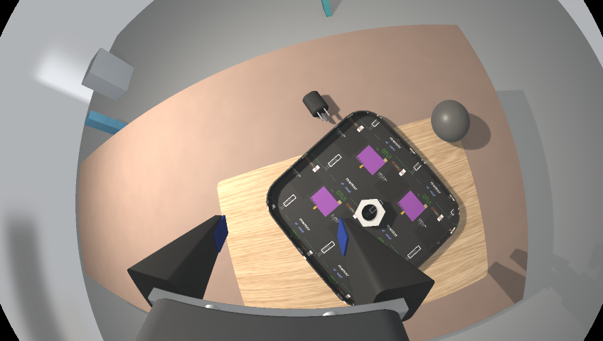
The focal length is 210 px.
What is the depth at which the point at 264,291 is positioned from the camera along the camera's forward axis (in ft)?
1.047

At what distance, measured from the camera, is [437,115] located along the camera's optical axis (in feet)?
0.806

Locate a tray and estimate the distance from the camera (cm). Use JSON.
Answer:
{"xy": [352, 178], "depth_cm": 31.0}

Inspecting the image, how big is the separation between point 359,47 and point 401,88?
0.120 metres

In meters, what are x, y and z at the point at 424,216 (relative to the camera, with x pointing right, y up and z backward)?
(0.189, -0.071, -0.272)

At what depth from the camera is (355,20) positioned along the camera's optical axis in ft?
3.633

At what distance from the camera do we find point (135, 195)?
1.487 feet

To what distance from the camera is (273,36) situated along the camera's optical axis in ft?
4.101

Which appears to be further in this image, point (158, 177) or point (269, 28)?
point (269, 28)

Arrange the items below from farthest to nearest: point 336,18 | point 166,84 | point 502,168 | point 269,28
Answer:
point 166,84 → point 269,28 → point 336,18 → point 502,168

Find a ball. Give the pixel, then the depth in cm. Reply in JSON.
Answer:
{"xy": [450, 121], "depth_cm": 22.9}

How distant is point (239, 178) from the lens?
365mm

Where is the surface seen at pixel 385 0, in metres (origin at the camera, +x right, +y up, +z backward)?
(0.630, 1.285, -1.080)

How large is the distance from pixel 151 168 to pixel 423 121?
0.628 meters

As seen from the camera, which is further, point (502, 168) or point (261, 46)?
point (261, 46)

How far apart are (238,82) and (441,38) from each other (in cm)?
45.9

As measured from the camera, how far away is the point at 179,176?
0.409m

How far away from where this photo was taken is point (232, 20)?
1.426 meters

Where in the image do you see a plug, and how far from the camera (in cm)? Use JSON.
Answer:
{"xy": [316, 104], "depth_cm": 32.1}

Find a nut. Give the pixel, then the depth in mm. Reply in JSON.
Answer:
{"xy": [378, 217], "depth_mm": 272}

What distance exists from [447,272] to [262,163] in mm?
372
